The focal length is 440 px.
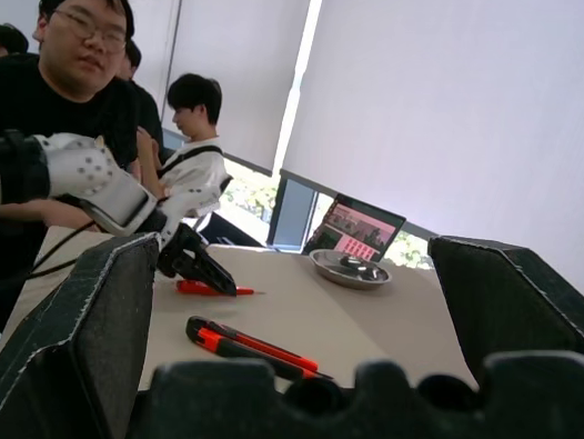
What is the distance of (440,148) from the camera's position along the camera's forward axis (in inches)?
44.27

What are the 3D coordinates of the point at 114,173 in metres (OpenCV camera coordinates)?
(-0.173, -0.045, 0.425)

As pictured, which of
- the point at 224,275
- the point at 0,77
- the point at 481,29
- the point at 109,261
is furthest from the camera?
the point at 481,29

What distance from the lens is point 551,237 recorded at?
2.935 ft

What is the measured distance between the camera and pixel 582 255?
2.785ft

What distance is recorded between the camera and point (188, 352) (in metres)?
0.400

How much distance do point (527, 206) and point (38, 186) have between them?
0.910 metres

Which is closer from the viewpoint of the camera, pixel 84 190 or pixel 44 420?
pixel 44 420

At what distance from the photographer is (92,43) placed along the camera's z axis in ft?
2.894

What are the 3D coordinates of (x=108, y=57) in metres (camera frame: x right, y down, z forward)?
(-0.380, -0.337, 0.899)

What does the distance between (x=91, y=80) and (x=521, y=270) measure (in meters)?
0.991

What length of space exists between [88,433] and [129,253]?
0.031m

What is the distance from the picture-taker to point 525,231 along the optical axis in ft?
3.068

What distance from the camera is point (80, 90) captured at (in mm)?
906

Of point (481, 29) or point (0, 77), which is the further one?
point (481, 29)

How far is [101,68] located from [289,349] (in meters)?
0.746

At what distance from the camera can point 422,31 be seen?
1190mm

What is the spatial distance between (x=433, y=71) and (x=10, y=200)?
1.062 m

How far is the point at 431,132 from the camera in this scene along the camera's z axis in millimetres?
1151

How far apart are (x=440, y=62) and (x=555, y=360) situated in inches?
47.89

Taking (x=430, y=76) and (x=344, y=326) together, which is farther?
(x=430, y=76)

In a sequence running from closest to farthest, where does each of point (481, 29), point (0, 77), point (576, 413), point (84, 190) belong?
1. point (576, 413)
2. point (84, 190)
3. point (0, 77)
4. point (481, 29)

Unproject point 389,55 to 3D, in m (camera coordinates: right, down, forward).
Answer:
(0.277, -0.469, 1.281)
